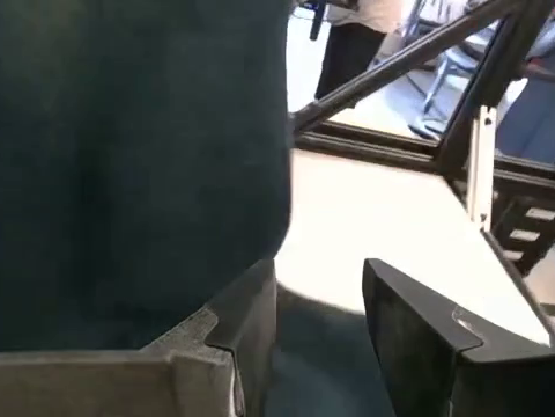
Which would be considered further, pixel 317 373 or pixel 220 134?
pixel 317 373

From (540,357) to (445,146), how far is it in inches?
20.06

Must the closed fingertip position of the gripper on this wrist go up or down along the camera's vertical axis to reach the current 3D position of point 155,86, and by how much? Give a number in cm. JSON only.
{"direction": "up", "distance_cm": 7.0}

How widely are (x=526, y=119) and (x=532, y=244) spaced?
2376 millimetres

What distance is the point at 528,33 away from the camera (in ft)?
1.32

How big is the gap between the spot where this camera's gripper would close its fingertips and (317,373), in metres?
0.16

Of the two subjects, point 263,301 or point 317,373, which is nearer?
point 263,301

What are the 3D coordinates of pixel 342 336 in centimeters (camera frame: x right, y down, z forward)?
(4.8, 9.3, 27.0)

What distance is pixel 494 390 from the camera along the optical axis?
49 mm

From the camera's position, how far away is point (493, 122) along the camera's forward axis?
1.506ft

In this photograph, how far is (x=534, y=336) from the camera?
0.31 meters

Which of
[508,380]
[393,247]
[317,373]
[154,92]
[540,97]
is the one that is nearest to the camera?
[508,380]

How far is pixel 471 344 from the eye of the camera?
59 millimetres

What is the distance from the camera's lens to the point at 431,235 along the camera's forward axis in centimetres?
40.1

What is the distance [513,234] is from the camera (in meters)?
0.58

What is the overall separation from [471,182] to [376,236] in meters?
0.17

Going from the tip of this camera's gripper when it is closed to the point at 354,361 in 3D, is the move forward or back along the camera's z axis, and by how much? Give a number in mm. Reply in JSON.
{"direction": "forward", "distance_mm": 146}

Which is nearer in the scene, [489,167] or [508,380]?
[508,380]

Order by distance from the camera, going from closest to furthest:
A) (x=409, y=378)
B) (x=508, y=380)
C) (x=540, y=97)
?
(x=508, y=380) → (x=409, y=378) → (x=540, y=97)

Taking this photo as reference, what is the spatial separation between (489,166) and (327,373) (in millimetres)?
344

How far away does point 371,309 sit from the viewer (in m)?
0.10

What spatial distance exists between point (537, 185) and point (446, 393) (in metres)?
0.58

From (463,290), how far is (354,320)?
0.13 metres

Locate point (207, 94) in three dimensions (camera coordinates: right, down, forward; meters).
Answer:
(-0.030, -0.049, 0.161)

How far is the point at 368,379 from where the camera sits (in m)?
0.25

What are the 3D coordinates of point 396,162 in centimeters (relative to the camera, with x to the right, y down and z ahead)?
(16.2, -6.2, 51.0)

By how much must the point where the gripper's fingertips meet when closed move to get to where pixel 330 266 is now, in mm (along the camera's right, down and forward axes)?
(34, 31, 219)
